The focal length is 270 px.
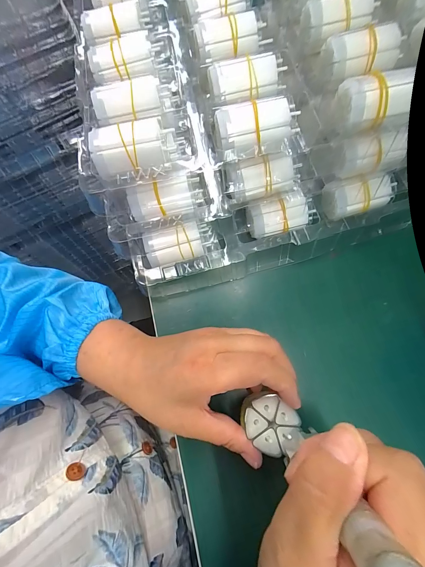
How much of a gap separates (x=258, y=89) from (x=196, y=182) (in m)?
0.093

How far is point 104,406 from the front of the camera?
10.64 inches

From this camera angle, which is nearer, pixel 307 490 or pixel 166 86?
pixel 307 490

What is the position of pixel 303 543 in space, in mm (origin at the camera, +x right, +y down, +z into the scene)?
(35, 99, 104)

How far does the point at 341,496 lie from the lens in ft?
0.344

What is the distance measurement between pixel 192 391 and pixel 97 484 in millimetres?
94

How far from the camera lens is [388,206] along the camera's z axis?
0.282 metres

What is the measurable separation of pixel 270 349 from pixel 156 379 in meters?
0.083

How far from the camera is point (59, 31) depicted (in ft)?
1.071

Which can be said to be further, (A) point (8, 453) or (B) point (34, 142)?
(B) point (34, 142)

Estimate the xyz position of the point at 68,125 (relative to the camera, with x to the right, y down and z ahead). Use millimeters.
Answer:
(-223, -244, 424)

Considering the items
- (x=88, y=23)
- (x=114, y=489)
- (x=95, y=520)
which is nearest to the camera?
(x=95, y=520)

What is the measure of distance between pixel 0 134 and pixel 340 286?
0.505m

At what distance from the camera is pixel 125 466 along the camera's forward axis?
24.3 cm

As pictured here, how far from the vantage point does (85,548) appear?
0.504 feet

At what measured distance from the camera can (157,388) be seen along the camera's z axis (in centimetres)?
18.8

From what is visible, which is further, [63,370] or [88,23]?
[88,23]

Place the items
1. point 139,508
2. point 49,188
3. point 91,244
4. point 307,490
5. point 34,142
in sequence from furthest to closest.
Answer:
point 91,244
point 49,188
point 34,142
point 139,508
point 307,490

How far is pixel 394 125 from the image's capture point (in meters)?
0.225

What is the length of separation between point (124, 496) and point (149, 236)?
213mm

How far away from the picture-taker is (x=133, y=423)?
0.895 feet

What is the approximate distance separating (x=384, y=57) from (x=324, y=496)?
12.50 inches

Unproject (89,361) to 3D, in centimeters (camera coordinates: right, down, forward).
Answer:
(-10.0, 6.3, 22.2)
